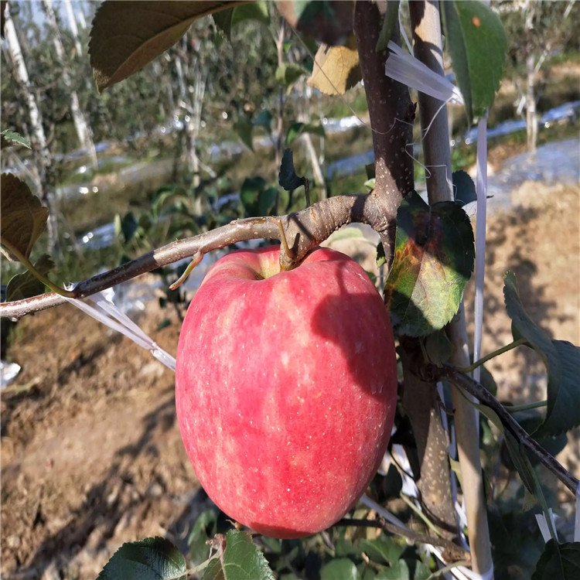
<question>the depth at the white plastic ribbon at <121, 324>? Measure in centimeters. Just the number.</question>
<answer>30</answer>
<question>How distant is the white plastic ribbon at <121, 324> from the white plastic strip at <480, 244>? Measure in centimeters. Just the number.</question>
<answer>14</answer>
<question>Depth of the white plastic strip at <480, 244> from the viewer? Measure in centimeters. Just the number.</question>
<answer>26</answer>
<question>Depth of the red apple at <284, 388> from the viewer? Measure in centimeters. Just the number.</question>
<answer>23</answer>
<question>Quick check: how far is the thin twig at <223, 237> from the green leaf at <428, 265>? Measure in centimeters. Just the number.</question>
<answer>6</answer>
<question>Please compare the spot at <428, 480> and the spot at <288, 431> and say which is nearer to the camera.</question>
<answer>spot at <288, 431></answer>
